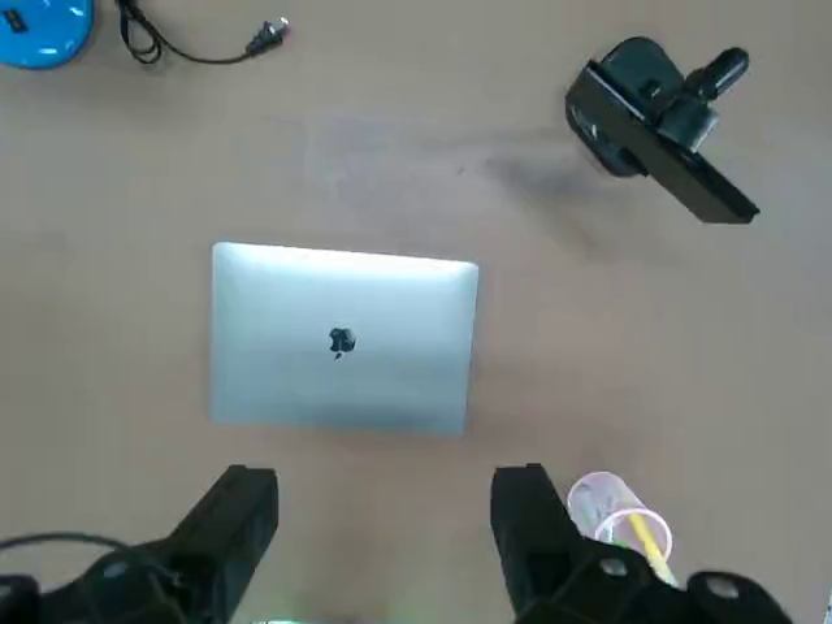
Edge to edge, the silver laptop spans 207 mm.
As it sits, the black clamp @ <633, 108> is 259 mm tall.
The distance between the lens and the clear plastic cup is 597 mm.
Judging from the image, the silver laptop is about 305 mm long.
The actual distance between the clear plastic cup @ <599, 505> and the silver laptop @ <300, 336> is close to 408 mm.
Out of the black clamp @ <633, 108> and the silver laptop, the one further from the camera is the silver laptop.
